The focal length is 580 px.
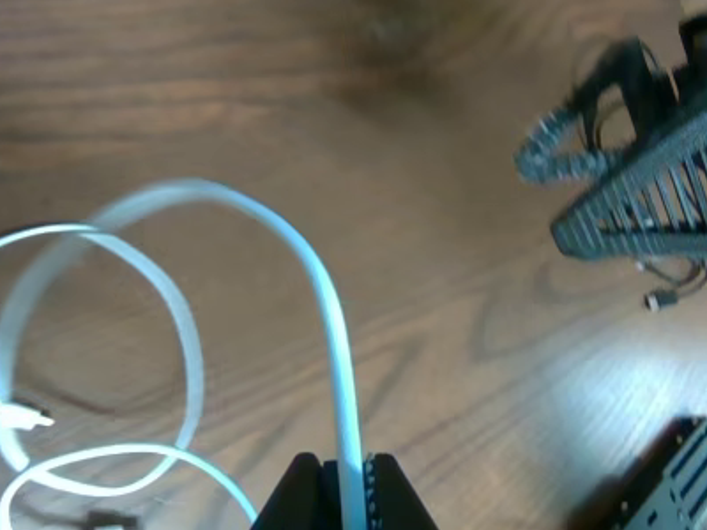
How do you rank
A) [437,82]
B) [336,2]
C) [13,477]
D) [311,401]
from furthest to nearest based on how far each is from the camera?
[437,82] → [336,2] → [311,401] → [13,477]

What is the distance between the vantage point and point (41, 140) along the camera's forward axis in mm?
299

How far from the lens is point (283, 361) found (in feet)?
1.132

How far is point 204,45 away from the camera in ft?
1.193

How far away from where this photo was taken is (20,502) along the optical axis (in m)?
0.258

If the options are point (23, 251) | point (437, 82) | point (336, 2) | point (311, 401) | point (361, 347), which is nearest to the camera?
point (23, 251)

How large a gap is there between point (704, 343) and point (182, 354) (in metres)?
0.556

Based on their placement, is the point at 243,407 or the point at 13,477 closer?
the point at 13,477

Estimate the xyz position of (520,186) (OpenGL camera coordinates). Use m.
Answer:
(0.145, 0.068, -0.502)

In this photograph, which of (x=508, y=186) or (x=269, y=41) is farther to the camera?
(x=508, y=186)

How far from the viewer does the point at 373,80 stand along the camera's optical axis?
0.436m

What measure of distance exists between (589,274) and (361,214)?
0.250 m

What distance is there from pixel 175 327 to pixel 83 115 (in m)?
0.126

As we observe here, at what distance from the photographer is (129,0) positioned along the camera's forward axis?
343 mm

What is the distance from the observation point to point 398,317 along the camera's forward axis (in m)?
0.399

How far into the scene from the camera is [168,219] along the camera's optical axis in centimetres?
32.6

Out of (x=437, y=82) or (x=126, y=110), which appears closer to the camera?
(x=126, y=110)

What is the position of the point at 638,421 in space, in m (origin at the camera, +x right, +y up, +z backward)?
(0.261, -0.143, -0.521)

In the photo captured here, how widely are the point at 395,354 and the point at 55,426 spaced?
0.688ft

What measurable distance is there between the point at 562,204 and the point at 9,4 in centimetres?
44.6

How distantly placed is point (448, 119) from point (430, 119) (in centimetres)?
1.9

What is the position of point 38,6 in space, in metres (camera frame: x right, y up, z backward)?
(-0.172, 0.141, -0.313)

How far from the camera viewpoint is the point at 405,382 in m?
0.391
